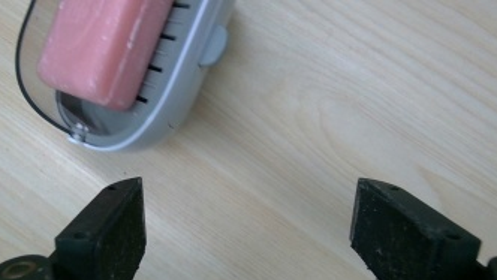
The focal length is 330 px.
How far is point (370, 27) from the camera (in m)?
0.19
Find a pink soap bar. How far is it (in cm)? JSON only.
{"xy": [99, 48], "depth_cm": 14.4}
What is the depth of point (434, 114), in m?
0.19
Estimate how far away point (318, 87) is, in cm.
19.5
